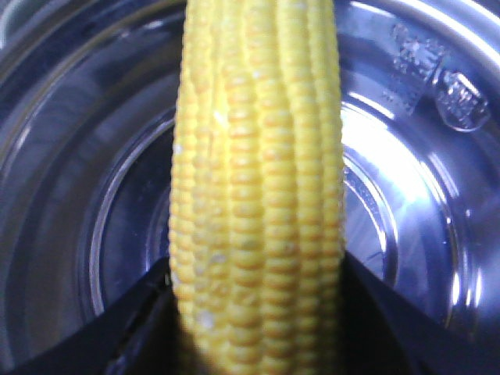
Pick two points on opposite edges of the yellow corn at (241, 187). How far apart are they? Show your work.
Physical span ≈ 4.1 cm
Opposite edges: (172, 187), (341, 187)
Span in pixels = 341 - 172 = 169 px
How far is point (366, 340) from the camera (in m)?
0.086
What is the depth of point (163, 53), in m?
0.188
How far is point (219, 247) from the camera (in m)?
0.083
